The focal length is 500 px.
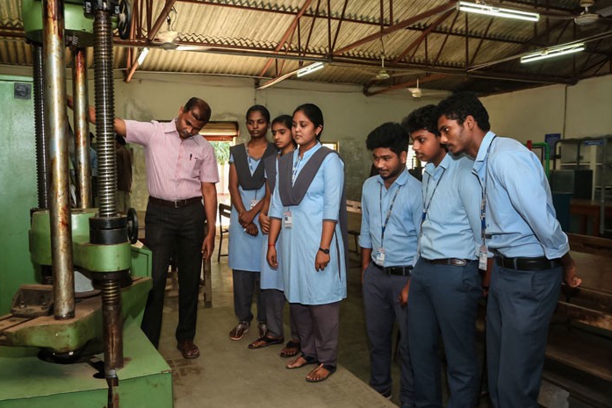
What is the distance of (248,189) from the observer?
339cm

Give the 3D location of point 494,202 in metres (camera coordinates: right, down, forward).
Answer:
(0.78, -0.01, 2.09)

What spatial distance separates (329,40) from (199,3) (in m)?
2.17

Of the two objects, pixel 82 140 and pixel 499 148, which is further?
pixel 499 148

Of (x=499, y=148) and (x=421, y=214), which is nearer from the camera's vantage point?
(x=499, y=148)

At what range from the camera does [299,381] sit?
2667 millimetres

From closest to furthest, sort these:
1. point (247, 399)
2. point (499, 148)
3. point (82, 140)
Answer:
point (82, 140), point (499, 148), point (247, 399)

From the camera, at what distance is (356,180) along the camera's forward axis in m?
12.3

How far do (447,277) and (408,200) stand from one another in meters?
0.50

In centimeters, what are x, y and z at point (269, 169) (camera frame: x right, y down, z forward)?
(-22, -21, 304)

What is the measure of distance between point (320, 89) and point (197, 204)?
9.47 metres

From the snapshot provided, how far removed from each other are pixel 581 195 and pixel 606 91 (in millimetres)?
2797

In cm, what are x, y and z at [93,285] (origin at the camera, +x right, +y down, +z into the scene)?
(-57, 22, 135)

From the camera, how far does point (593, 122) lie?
1115cm

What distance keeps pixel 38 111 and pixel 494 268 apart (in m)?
1.90

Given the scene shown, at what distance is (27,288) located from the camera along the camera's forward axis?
4.96ft

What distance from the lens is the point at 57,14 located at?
4.18ft

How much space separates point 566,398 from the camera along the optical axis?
119 inches

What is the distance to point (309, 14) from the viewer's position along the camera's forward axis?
8662 millimetres

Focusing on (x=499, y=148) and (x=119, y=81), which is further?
(x=119, y=81)

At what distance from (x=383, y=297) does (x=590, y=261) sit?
160 centimetres

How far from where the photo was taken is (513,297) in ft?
6.70

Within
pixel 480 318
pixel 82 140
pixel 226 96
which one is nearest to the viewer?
pixel 82 140
